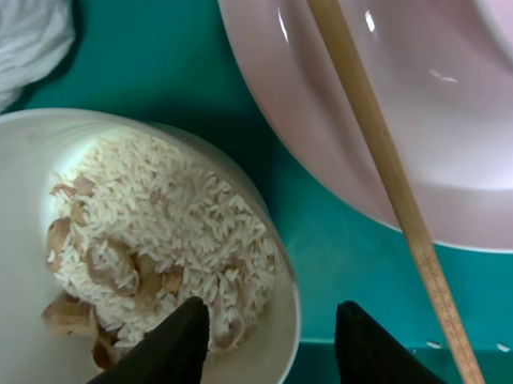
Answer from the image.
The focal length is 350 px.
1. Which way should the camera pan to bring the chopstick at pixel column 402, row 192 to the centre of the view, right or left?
right
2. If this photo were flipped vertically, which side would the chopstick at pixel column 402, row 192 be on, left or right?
right
